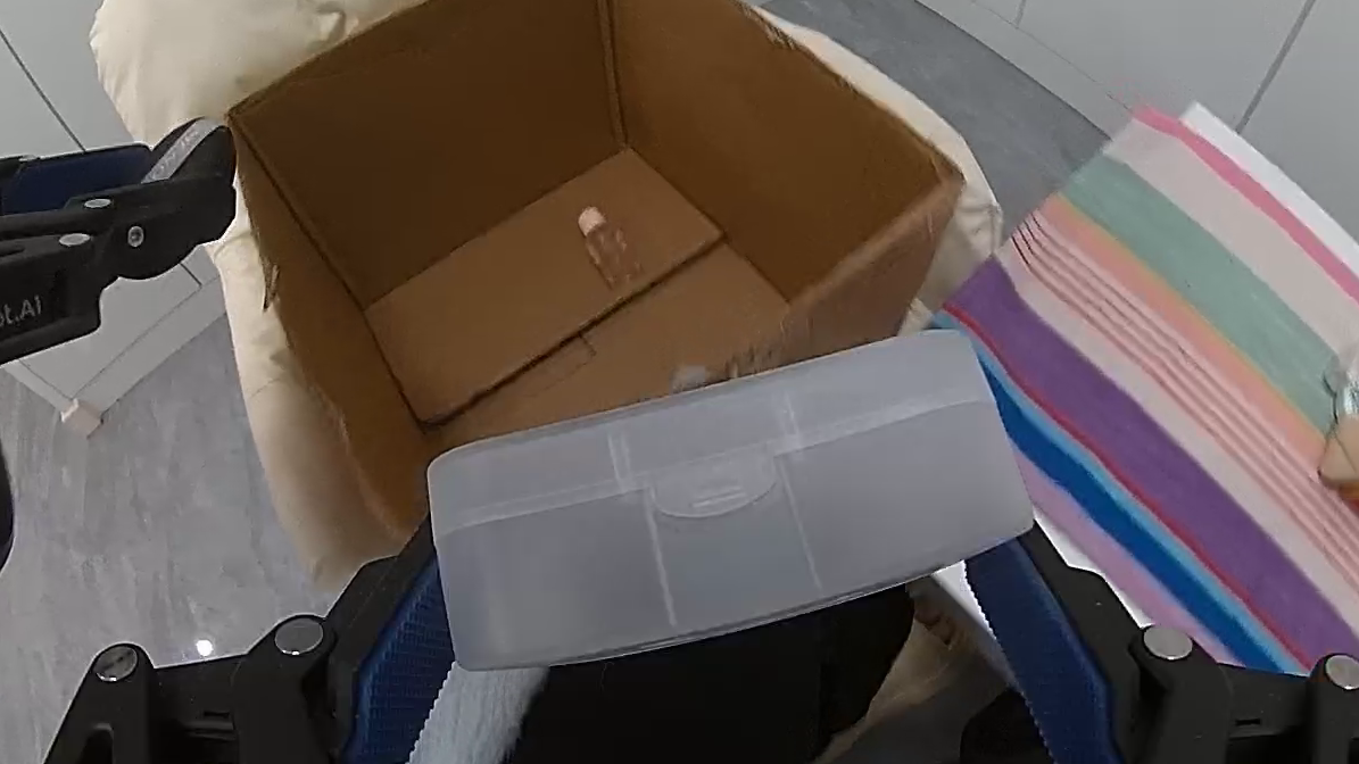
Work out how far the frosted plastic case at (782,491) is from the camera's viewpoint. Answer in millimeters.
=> Depth: 84 mm.
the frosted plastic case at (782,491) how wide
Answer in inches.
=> Close to 1.2 in.
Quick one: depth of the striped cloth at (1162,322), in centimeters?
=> Roughly 44.5 cm from the viewpoint.
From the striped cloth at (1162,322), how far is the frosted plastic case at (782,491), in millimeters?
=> That's roughly 479 mm.
